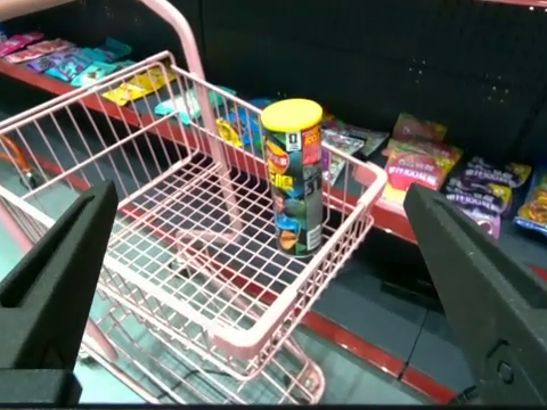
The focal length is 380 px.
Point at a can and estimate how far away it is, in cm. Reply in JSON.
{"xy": [293, 115], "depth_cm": 41.3}
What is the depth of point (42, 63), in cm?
124.7
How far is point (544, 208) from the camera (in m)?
0.652
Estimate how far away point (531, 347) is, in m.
0.069
